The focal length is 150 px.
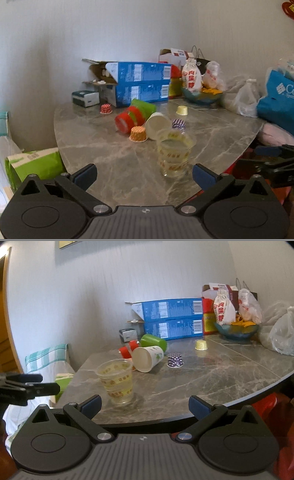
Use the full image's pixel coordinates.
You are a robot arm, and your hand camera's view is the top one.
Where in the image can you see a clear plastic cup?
(173, 155)

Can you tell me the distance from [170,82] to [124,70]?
32.4cm

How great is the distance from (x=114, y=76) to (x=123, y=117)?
0.270 metres

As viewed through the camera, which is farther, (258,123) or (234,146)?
(258,123)

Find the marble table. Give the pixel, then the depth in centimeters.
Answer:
(104, 149), 35.5 centimeters

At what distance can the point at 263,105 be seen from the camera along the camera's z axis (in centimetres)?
58.7

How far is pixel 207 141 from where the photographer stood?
1.335ft

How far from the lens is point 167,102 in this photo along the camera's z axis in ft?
2.525

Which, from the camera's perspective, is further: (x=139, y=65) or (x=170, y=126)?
(x=139, y=65)

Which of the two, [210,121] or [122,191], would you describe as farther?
[210,121]

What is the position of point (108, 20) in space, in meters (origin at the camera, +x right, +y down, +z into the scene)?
(-0.227, -0.604, 0.725)

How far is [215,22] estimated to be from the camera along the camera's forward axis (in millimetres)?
939

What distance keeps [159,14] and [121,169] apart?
1.102m

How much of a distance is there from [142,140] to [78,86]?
0.578 m

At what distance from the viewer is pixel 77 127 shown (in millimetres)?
469

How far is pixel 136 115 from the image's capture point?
430 mm

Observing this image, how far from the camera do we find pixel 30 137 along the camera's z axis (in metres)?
0.647

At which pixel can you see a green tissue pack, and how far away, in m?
(35, 164), 0.359 m

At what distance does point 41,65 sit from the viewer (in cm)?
59.3

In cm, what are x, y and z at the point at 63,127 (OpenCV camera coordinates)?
(-29.4, 2.4, 46.5)
